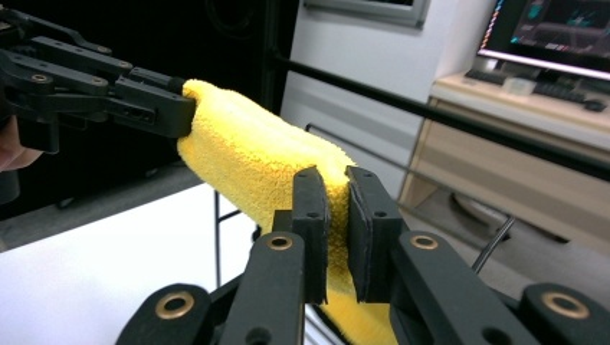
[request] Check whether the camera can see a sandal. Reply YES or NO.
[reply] NO
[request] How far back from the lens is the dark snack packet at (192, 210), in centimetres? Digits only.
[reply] no dark snack packet visible
[request] Seen from the camera, which is farther off, the surface at (590, 122) or the towel at (252, 161)?
[reply] surface at (590, 122)
